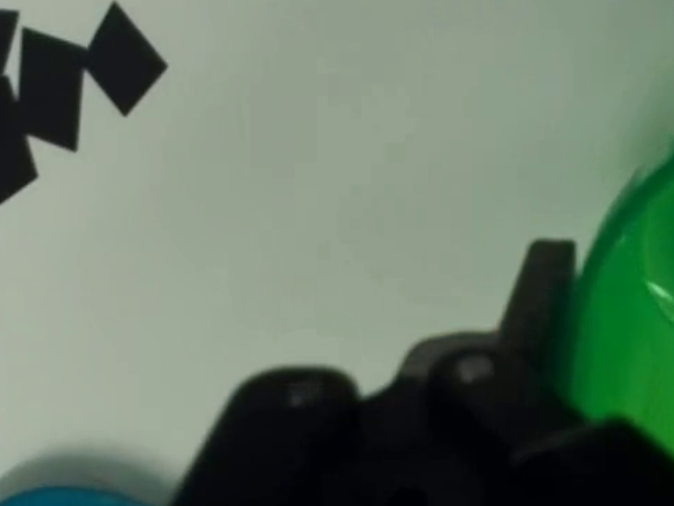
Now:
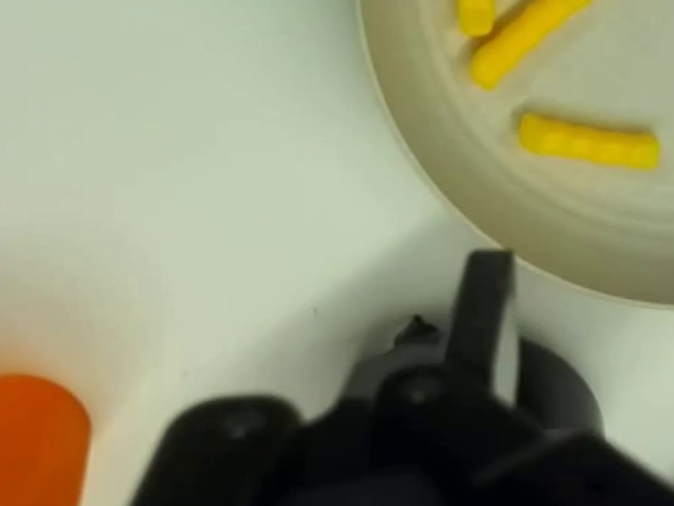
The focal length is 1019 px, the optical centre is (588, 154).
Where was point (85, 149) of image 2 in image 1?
out of view
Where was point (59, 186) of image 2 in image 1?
out of view
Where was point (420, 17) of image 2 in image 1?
out of view
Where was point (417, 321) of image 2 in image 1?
out of view
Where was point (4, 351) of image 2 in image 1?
out of view
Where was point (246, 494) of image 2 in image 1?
on the gripper
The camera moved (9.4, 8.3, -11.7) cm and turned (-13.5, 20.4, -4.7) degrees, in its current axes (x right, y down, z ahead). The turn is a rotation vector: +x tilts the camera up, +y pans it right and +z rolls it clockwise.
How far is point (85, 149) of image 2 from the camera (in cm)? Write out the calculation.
Same point in image 1: out of view, so can't triangulate
Depth ≈ 37.2 cm
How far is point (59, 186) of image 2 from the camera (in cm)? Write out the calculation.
Same point in image 1: out of view, so can't triangulate
Depth ≈ 37.7 cm
